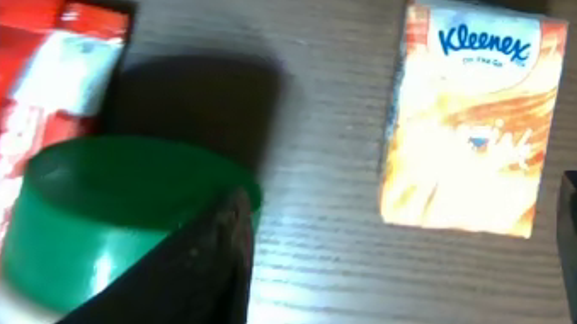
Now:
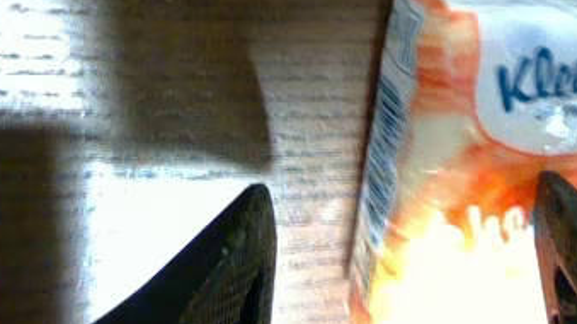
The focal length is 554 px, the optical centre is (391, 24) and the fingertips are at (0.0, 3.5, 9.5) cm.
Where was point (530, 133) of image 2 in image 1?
[461, 72]
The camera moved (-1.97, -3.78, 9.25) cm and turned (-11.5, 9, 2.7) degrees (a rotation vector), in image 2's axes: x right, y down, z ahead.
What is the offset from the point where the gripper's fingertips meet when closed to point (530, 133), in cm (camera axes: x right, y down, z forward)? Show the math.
In image 1: (461, 72)
Lens distortion: small
With the camera's turn undone = (461, 72) rotated by (11.5, -9, -2.7) degrees = (373, -41)
Shift in y = -41 - 133 = -174 px
Pixels from centre = -41 - 24 = -65 px
Depth = (focal length × move down - pixels from centre × move ahead) / shift = (554 × (-3.78) - (-65) × 9.25) / (-174) = (-2094.12 - (-601.25)) / (-174) = -1492.87 / (-174) = 8.6 cm
Right of the camera = (x - centre x) × depth / focal length = (530 - 391) × 8.6 / 554 = 2.2 cm
Down from the camera = (y - centre y) × depth / focal length = (133 - 24) × 8.6 / 554 = 1.7 cm
Offset = (right, down, depth) - fingertips = (2.2, 1.7, 8.6) - (0.0, 3.5, 9.5) = (2.2, -1.8, -0.9) cm
Between the fingers? no
